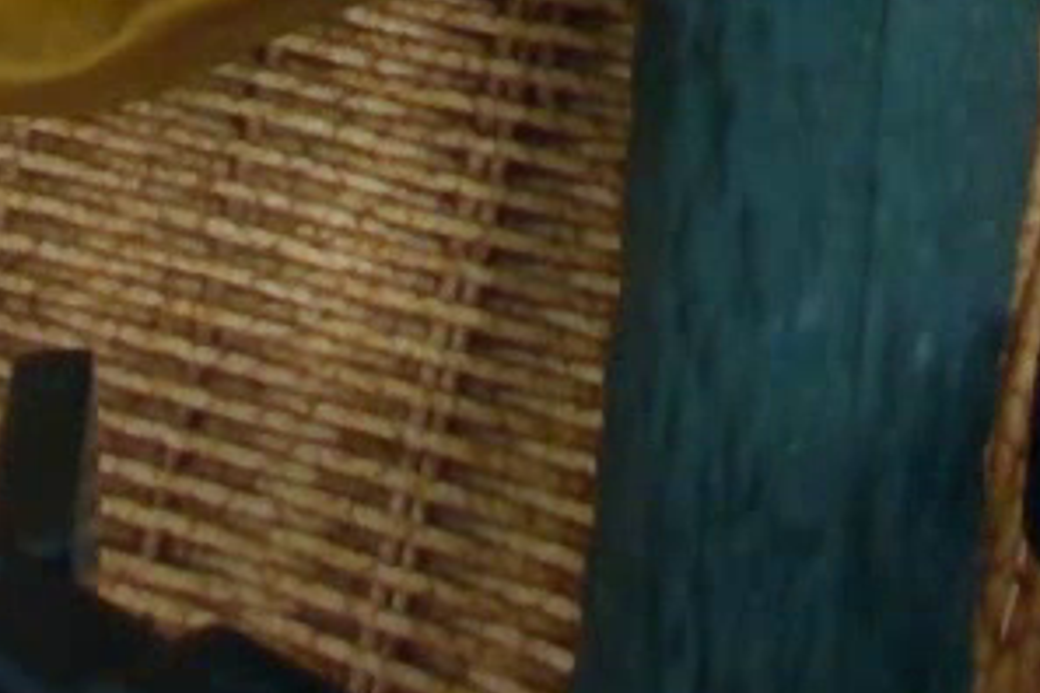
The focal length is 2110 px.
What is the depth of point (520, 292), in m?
0.246
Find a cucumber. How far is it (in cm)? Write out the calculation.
Pixel: (835, 96)
Opposite edges: (648, 0), (1037, 46)
Size in pixels = √((1037 - 648)² + (46 - 0)²) = 392 px
Actual size ≈ 3.7 cm
Distance = focal length · actual size / size in pixels = 2110 · 3.7 / 392 = 19.9 cm
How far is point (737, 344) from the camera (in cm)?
19.6
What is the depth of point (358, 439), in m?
0.245
